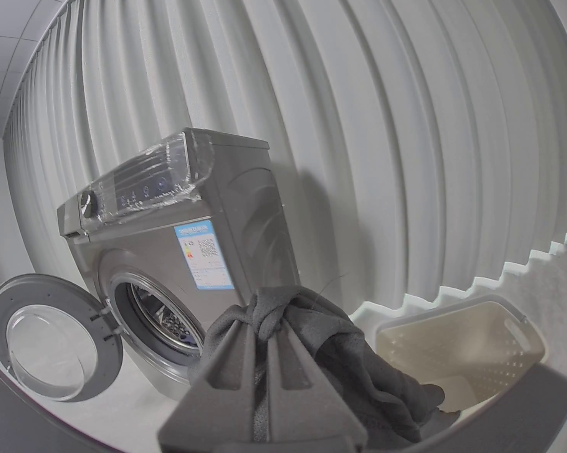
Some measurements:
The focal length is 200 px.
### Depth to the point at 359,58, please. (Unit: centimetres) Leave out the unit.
54.4

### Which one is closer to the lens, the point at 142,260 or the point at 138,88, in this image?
point at 142,260

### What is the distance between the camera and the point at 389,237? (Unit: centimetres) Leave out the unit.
78.4

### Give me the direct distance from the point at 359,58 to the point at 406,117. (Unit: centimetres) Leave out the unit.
27.1

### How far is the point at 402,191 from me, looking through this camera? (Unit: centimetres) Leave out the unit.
70.6

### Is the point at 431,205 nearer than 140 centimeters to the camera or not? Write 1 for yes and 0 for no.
1

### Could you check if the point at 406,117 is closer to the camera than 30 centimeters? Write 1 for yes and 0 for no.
0

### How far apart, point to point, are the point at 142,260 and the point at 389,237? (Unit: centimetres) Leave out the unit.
83.7

